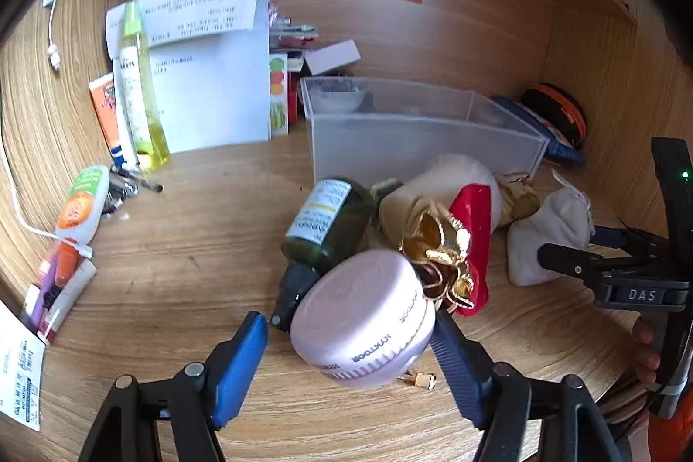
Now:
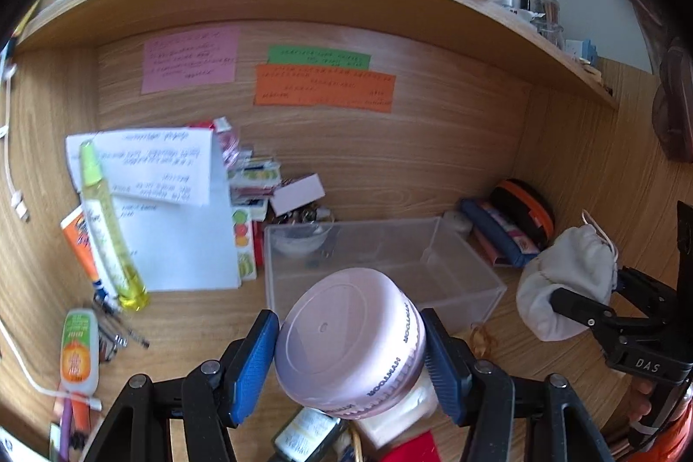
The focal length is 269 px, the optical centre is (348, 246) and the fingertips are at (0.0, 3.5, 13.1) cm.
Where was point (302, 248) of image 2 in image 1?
[338, 104]
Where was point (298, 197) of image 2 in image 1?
[334, 59]
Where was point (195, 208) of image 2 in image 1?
[233, 49]
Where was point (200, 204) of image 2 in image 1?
[242, 37]
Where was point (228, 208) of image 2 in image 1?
[266, 54]
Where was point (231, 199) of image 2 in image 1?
[270, 47]
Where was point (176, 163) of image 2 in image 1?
out of view
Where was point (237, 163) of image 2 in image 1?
[276, 25]
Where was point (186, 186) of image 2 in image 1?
[231, 15]
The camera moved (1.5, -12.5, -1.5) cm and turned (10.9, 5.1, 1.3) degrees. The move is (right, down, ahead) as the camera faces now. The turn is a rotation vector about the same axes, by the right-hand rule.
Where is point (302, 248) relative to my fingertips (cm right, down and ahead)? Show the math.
In image 1: (338, 104)
Lens distortion: too large to triangulate
Depth: about 36.1 cm
Right of the camera = (x - centre x) * depth / focal length = (302 - 348) * 36.1 / 269 = -6.2 cm
Down from the camera = (y - centre y) * depth / focal length = (248 - 246) * 36.1 / 269 = 0.3 cm
Offset = (right, down, depth) - fingertips = (-6.2, 0.3, 36.1) - (0.0, 3.5, 13.1) = (-6.2, -3.2, 23.0) cm
Between the fingers? no
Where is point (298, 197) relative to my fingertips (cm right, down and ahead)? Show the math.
In image 1: (334, 59)
Lens distortion: too large to triangulate
Depth: about 35.1 cm
Right of the camera: about -6.7 cm
Down from the camera: about -6.5 cm
Offset = (right, down, depth) - fingertips = (-6.7, -6.5, 35.1) - (0.0, 3.5, 13.1) = (-6.7, -10.0, 22.0) cm
Between the fingers? no
